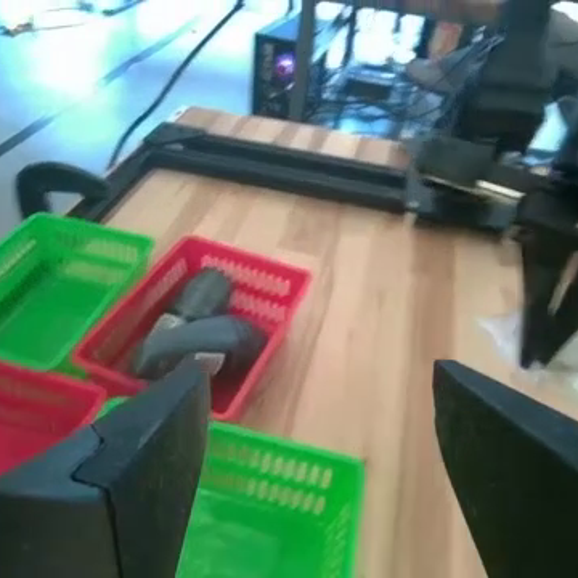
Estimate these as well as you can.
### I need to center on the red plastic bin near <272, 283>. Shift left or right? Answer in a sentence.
Compared with the jaws, the red plastic bin near <272, 283> is off to the left.

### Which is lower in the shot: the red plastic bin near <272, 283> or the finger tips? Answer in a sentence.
In the shot, the finger tips appear lower than the red plastic bin near <272, 283>.

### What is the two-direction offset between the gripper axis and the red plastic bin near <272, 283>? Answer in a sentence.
In the end effector's frame, pointing the fingers straight at the red plastic bin near <272, 283> calls for a shift of 1.8cm to the left and 7.9cm down.

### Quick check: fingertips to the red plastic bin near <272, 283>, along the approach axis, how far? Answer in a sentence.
Ignoring sideways offset, the red plastic bin near <272, 283> is ahead of the fingertips along the gripper's axis by 29.7cm.

